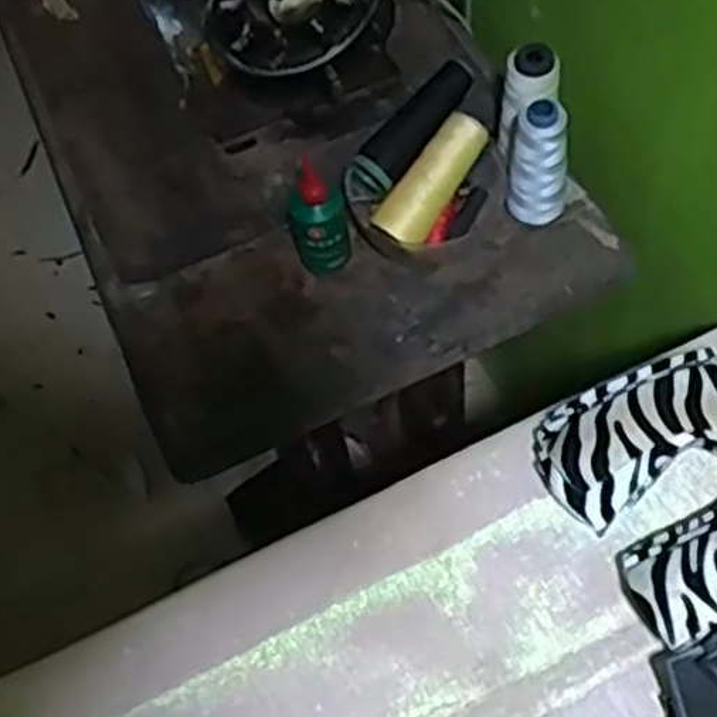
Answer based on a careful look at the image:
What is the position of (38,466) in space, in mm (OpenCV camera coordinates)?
(-609, 205, 1923)

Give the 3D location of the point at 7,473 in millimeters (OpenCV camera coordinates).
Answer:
(-671, 220, 1935)

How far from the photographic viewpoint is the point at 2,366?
1775mm

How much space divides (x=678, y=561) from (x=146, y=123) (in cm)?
58.8

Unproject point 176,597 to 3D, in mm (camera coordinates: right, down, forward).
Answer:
(-121, 159, 672)

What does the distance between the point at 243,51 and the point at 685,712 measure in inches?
21.07

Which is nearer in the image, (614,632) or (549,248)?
(614,632)

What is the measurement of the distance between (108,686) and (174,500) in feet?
4.133

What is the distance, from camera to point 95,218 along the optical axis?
2.774 feet

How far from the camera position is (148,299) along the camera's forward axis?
80.8 centimetres

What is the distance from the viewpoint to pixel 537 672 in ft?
2.044

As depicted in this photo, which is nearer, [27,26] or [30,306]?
[27,26]

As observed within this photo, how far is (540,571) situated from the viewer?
64.5cm

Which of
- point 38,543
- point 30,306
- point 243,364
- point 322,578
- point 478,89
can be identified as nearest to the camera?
point 322,578

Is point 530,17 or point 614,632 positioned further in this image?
point 530,17

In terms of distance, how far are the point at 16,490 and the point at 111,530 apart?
19.6 centimetres

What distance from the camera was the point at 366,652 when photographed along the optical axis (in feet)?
2.086

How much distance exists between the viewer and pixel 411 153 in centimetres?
74.8

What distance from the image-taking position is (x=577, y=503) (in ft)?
2.030

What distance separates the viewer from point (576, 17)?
80.0 cm

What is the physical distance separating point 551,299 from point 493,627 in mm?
270

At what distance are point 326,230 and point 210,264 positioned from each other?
0.393 ft

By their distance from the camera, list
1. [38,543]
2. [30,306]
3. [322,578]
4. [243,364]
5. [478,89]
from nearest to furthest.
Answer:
[322,578]
[243,364]
[478,89]
[30,306]
[38,543]
